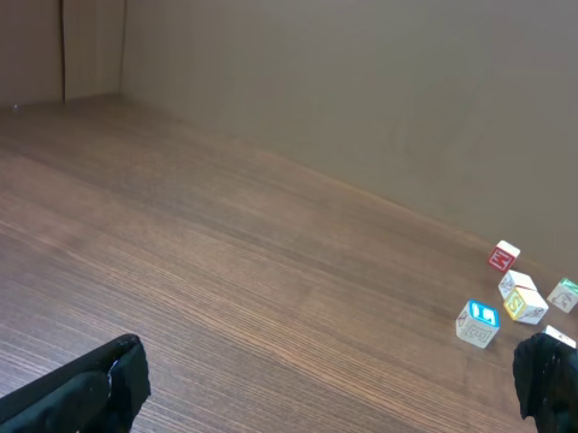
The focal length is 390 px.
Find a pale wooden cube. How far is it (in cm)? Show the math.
Pixel: (477, 324)
Opposite edges: (468, 342), (487, 306)
Apparent span = sqrt((487 - 468)^2 + (342 - 306)^2) = 41 px
Physical span: about 4.1 cm
Distance = focal length * physical span / apparent span = 390 * 4.1 / 41 = 39.0 cm
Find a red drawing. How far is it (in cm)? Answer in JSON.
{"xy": [501, 259], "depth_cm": 53.9}
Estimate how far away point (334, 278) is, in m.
0.41
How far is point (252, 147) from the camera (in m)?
0.64
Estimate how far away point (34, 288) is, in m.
0.29
